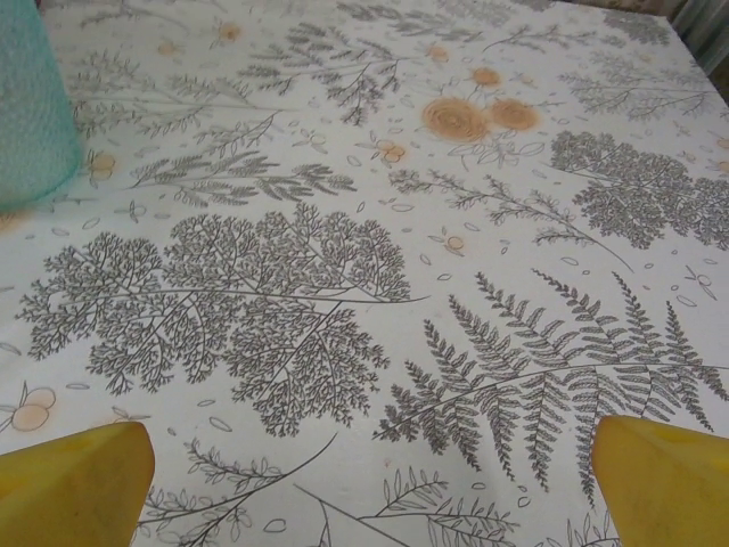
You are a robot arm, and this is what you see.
Prompt: Is pixel (661, 115) out past 200 mm from the camera? Yes or no?
Response: Yes

Prompt: Is the teal cup at (29, 103) out past 400 mm from the camera? Yes or no?
Response: No

Prompt: Is pixel (300, 291) out past 80 mm from the camera? Yes or no?
Response: Yes

Prompt: Is pixel (197, 325) out past 400 mm from the camera? Yes or no?
Response: No

Prompt: Is pixel (301, 119) out past 600 mm from the camera? Yes or no?
Response: No

